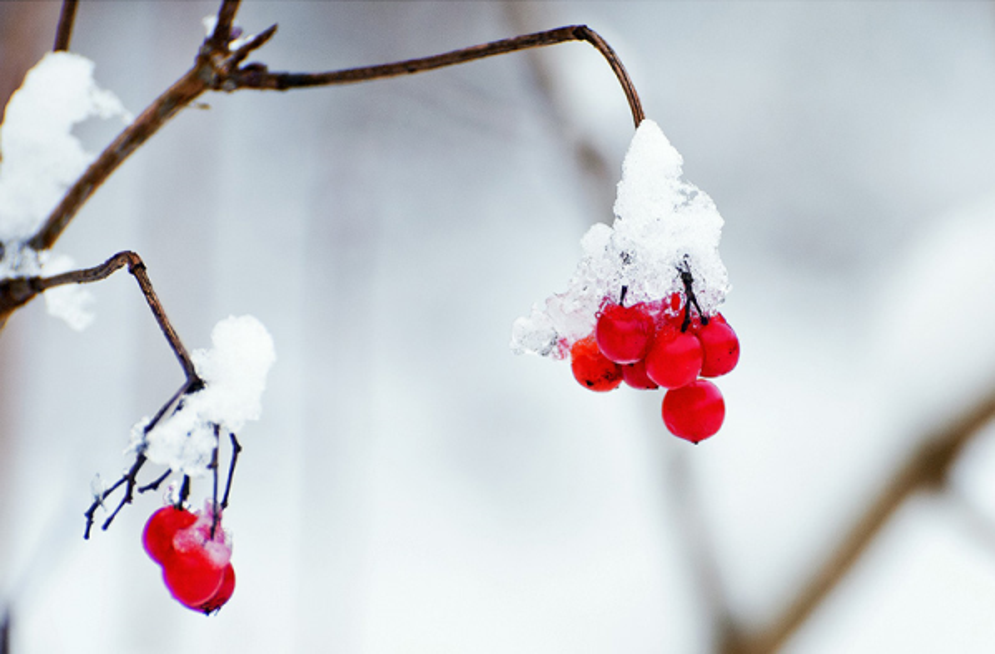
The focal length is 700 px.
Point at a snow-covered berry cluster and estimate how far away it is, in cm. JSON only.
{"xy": [647, 296], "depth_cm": 10.2}
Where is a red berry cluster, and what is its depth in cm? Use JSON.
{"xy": [662, 359], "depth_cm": 10.0}
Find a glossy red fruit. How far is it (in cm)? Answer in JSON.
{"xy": [694, 410], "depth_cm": 10.5}
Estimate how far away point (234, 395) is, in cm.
9.0
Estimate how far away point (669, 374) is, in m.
0.099
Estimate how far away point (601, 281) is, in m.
0.102
